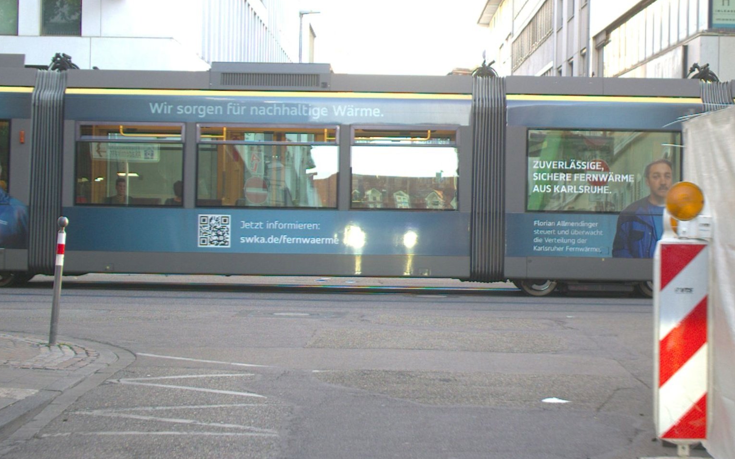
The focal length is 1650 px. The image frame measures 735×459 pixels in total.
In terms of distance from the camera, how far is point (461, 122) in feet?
80.3

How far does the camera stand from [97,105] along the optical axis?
2463 centimetres

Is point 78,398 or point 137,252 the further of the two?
point 137,252

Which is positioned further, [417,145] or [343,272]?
[417,145]

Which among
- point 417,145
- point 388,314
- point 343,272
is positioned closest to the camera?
point 388,314

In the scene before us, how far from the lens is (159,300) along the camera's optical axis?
23861mm

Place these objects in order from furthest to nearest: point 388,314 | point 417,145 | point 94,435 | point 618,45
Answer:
point 618,45 → point 417,145 → point 388,314 → point 94,435

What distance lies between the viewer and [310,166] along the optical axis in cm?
2711

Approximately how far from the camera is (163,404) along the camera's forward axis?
1179 cm

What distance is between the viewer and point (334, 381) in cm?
1361

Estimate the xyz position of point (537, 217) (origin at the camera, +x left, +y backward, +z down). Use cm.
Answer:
(-252, -2443, -17)

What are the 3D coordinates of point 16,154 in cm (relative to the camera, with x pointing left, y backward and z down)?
(523, -2461, -112)

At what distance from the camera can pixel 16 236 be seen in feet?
80.7

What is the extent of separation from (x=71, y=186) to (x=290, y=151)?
131 inches

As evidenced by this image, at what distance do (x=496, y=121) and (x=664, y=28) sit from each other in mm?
20666

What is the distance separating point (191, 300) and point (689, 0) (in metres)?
19.9

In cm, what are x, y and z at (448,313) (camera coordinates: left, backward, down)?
(-110, -2233, 112)

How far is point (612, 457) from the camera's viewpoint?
9.91 m

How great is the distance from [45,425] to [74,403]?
904mm

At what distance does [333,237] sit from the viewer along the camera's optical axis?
80.3ft

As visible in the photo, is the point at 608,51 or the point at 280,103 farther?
the point at 608,51

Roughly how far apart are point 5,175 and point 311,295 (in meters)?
4.92

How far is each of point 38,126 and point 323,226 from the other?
448 cm
